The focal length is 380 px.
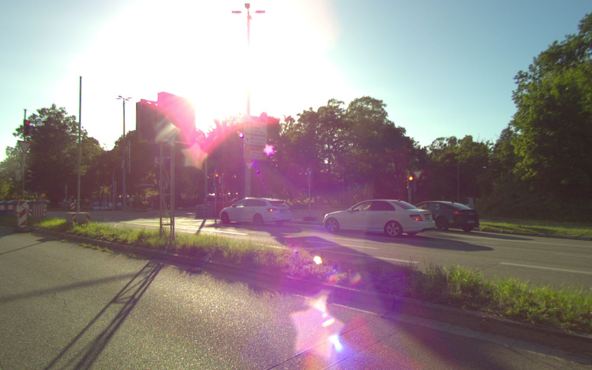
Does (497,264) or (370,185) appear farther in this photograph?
(370,185)

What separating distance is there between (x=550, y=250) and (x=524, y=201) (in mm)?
16848

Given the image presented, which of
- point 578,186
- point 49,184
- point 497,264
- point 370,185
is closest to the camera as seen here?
point 497,264

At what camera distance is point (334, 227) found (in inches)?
635

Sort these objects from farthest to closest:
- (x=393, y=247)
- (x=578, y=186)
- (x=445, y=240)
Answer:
1. (x=578, y=186)
2. (x=445, y=240)
3. (x=393, y=247)

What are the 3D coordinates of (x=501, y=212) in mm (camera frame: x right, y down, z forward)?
(14161, 1865, 27439)

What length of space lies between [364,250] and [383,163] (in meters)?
69.1

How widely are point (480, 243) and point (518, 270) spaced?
5651 millimetres

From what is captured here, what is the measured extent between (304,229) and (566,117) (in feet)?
58.7

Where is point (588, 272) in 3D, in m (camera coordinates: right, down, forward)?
(5.55, 1.63, 7.68)

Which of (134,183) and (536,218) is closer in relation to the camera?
(536,218)

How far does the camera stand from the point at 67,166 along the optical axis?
67950 millimetres

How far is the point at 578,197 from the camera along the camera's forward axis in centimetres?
2370

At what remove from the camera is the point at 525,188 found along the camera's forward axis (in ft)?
99.8

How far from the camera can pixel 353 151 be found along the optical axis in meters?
79.2

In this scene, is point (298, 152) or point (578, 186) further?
point (298, 152)

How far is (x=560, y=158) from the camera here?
81.3 feet

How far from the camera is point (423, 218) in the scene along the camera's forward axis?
46.5ft

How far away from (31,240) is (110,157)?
182 ft

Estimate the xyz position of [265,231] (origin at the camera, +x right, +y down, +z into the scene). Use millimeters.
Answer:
(-1301, 1952, 16151)

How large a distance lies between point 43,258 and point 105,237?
210 centimetres

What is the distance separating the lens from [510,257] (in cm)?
970

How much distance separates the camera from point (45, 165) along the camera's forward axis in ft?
211
